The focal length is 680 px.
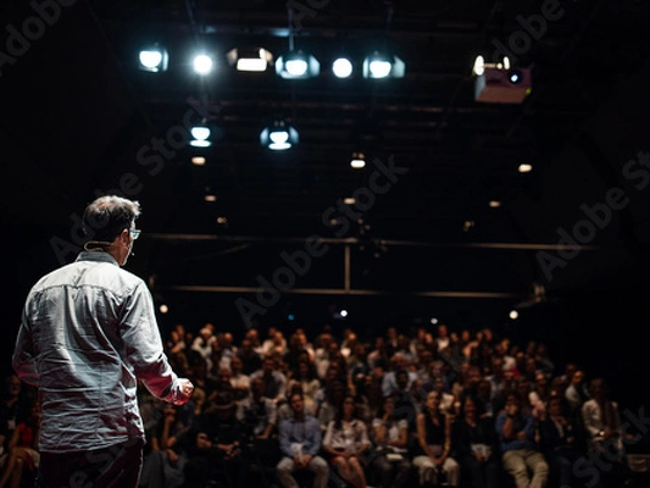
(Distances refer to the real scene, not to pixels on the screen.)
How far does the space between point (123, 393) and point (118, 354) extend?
10 centimetres

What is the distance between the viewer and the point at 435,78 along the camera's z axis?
7482 millimetres

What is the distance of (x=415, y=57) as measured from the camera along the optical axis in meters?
7.13

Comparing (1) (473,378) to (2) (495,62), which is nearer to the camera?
(2) (495,62)

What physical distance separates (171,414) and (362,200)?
21.4 ft

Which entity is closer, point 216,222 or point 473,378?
point 473,378

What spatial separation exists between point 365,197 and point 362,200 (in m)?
0.23

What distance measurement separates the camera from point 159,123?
8769 mm

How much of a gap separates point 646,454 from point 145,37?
6.23m

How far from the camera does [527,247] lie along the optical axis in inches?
323

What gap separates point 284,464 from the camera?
6.12 metres

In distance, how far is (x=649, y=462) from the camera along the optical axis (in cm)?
642

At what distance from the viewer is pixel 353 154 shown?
30.8 feet

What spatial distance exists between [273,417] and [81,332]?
5.14 metres

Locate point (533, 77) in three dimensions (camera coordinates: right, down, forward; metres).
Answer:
(2.16, -1.73, 7.01)

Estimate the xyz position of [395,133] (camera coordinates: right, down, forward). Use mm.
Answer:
(964, -1503, 9246)

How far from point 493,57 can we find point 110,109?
4030 millimetres

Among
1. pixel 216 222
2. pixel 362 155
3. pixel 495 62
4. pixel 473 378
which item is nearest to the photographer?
pixel 495 62

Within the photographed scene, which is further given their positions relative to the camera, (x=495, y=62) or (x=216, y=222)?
(x=216, y=222)

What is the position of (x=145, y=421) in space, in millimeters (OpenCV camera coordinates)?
(-1609, 1594, 6147)

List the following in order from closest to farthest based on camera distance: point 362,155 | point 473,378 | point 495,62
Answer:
point 495,62, point 473,378, point 362,155

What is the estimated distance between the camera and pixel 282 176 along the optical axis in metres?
11.1

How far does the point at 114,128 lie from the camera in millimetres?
7735
